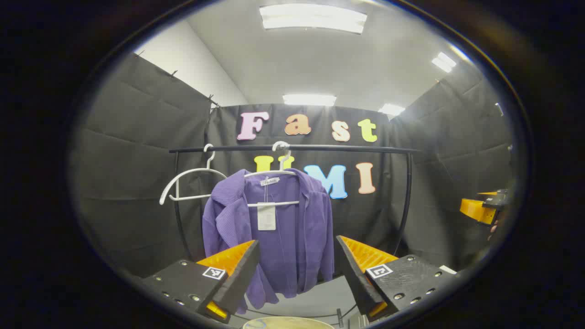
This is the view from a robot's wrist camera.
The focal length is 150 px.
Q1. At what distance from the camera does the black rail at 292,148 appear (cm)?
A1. The depth is 42.8 centimeters.

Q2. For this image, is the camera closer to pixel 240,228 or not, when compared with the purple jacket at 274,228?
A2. Yes

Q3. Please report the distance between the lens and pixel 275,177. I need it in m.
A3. Close to 0.422 meters.

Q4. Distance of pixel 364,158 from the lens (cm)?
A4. Around 122.5 centimeters.

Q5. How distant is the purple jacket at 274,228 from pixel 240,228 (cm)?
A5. approx 12.8 centimeters

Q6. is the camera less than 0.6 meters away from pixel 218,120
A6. No

